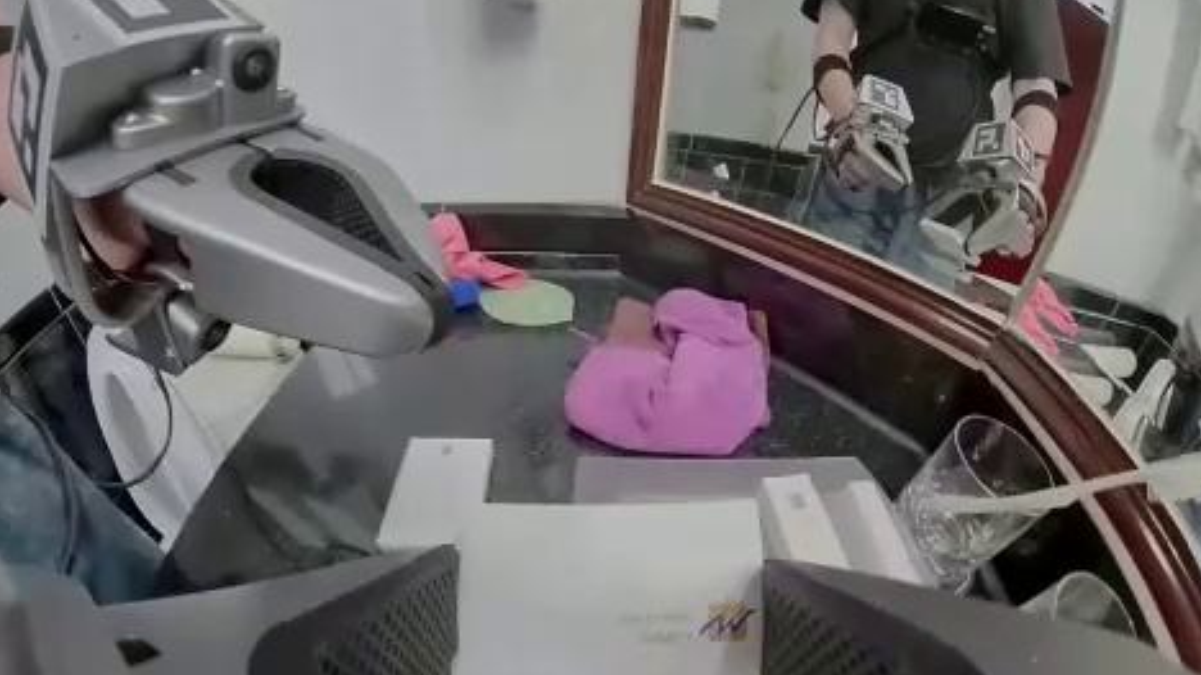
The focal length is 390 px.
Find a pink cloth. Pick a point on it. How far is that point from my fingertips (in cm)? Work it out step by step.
Where the fingertips would meet: at (586, 543), depth ≈ 10.7 cm
Pink cloth: at (683, 393), depth ≈ 27.5 cm
Forward = object depth − fingertip depth = 27.5 − 10.7 = 16.8 cm
Right of the fingertips ≈ 6.0 cm
Down from the fingertips ≈ -3.0 cm
Distance = √(forward² + right² + down²) = √(16.8² + 6.0² + (-3.0)²) = 18.1 cm
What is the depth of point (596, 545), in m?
0.098
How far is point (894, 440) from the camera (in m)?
0.295
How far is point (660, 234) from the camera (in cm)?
42.8
